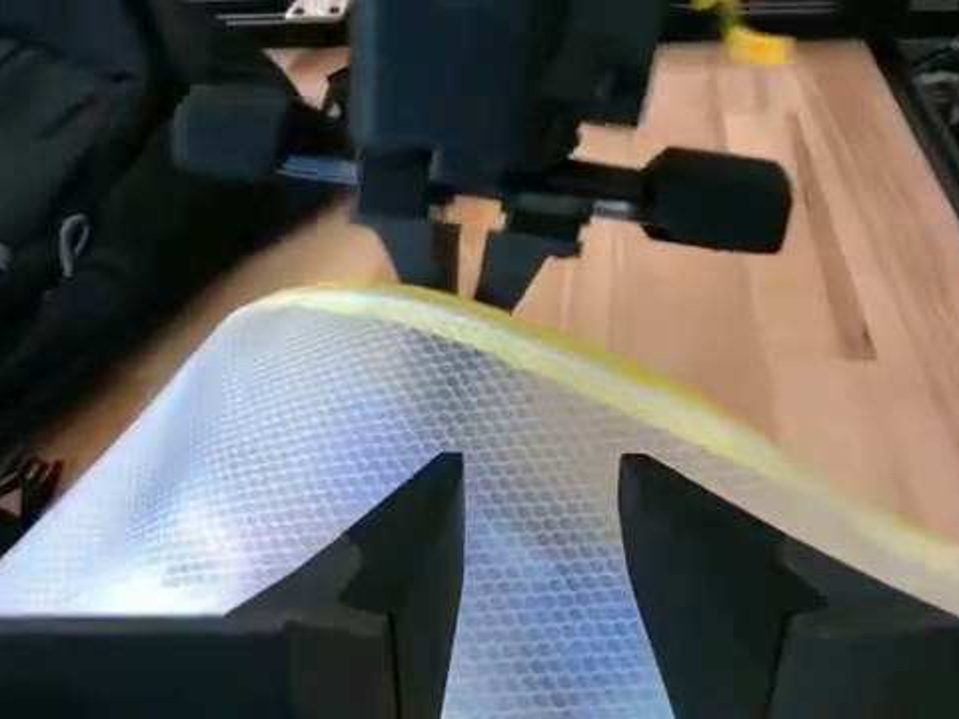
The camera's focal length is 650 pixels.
How far past the fingertips, in the pointing direction, is the backpack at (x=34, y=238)? In centimetres, please. A rough figure will do.
20

Quick one: lateral offset from the jaws to the backpack? In centimetres, please. A rough figure will do. Positive means right.
-22

